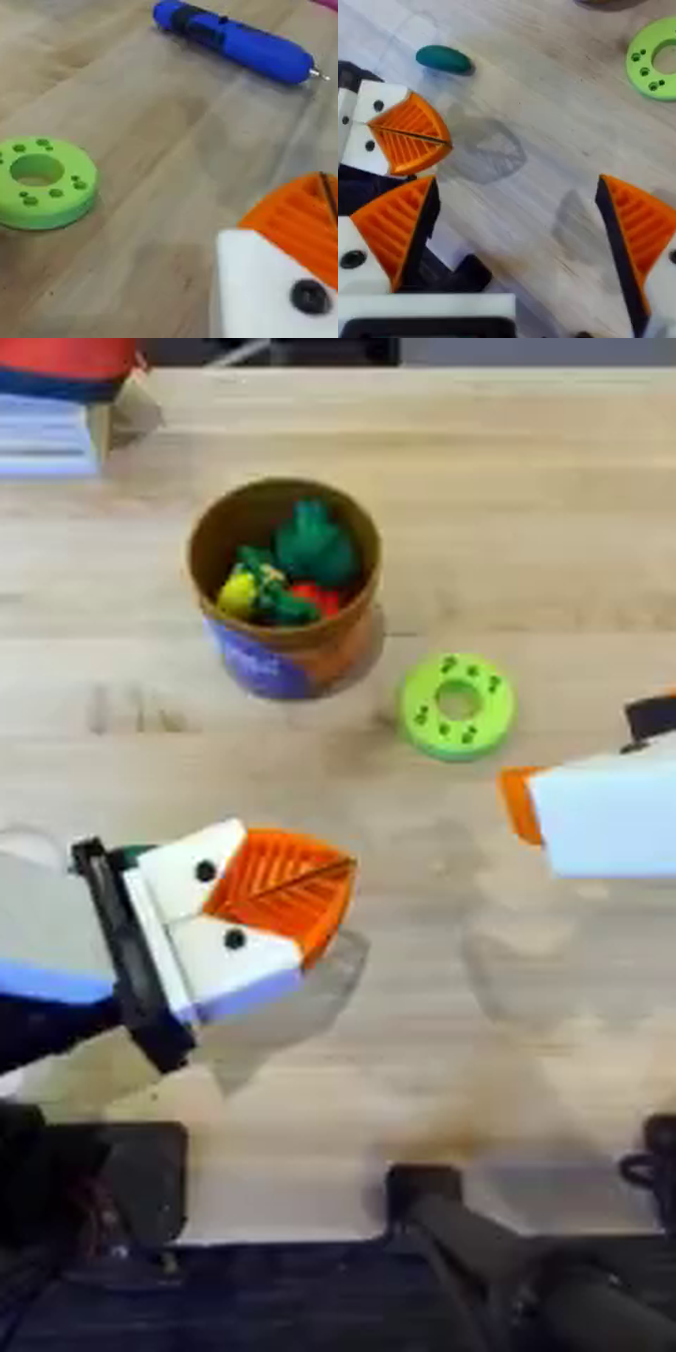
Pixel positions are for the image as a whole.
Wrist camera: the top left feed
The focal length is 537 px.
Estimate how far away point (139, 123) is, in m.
0.502
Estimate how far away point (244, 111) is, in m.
0.557
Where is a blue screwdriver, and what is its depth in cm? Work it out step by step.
Pixel: (231, 40)
Opposite edges: (230, 59), (244, 24)
Apparent size = √((244 - 230)² + (59 - 24)²) = 38 px
Physical size ≈ 4.4 cm
Depth = focal length × physical size / apparent size = 537 × 4.4 / 38 = 62.2 cm
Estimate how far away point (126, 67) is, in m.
0.581
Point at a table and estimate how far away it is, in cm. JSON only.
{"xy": [121, 121], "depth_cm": 49.8}
